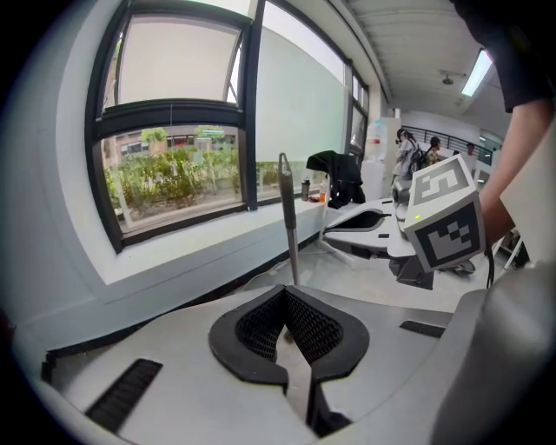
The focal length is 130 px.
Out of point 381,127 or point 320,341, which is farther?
point 381,127

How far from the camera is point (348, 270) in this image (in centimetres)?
93.7

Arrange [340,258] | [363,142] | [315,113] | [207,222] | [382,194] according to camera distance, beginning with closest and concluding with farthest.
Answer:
[207,222] < [340,258] < [315,113] < [382,194] < [363,142]

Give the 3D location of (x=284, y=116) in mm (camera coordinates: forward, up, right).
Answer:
(938, 884, 14)

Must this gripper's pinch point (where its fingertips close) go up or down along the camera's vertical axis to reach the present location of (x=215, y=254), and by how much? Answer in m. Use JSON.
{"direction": "down", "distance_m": 0.108}

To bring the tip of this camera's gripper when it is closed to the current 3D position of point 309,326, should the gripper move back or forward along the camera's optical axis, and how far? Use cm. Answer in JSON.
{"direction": "back", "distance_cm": 3.6}

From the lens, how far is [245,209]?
38.06 inches

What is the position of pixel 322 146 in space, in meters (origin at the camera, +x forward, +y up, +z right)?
(1.414, 0.901, 0.475)

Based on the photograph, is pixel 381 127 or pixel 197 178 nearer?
pixel 197 178

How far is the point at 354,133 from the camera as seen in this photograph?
6.079 ft

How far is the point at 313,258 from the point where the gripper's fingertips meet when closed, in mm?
1025

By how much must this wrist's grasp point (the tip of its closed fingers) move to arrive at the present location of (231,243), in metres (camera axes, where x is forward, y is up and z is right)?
(0.545, -0.061, -0.274)

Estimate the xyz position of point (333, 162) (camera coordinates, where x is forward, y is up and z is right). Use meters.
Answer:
(0.880, 0.429, 0.366)

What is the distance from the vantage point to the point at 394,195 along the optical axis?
0.431 ft

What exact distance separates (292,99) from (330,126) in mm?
703

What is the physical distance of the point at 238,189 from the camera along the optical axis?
95.2 cm

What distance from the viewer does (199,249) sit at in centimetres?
54.6

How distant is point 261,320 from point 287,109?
1336 mm

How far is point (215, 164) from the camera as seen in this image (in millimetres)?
775

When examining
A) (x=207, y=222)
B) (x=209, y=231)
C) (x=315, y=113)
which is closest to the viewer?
(x=209, y=231)

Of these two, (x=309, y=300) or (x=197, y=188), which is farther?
(x=197, y=188)

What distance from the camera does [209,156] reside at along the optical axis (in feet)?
2.409

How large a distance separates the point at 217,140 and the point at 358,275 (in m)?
1.380

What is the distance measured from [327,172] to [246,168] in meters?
0.581

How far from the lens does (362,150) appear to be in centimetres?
219.1

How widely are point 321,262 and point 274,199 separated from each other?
0.667 meters

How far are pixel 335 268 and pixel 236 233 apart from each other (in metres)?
0.784
